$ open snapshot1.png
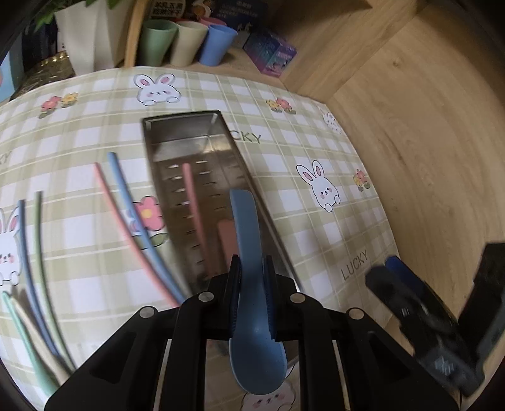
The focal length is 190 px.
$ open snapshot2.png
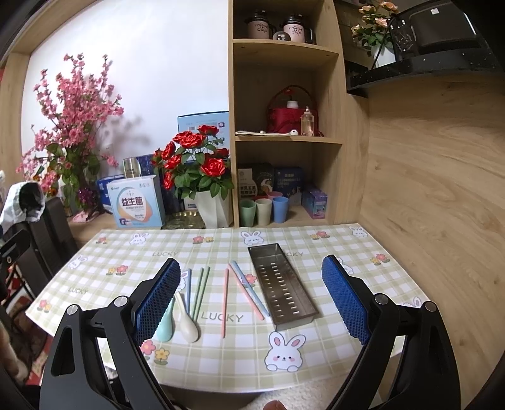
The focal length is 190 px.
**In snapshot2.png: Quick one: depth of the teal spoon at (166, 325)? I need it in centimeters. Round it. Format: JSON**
{"value_cm": 34}

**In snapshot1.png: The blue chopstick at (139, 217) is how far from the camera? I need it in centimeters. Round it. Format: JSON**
{"value_cm": 17}

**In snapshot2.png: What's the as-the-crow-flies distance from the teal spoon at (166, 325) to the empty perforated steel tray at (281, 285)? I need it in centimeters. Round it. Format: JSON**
{"value_cm": 30}

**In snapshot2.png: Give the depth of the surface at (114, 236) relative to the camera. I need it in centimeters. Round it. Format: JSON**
{"value_cm": 71}

